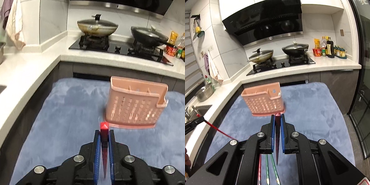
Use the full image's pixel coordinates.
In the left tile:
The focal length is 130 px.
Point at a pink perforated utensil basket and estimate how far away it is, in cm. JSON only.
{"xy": [135, 108], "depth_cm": 36.7}
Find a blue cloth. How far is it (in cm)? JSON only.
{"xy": [66, 131], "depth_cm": 38.0}
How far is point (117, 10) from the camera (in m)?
1.01
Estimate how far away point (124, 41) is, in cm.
116.7
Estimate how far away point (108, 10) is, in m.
1.01
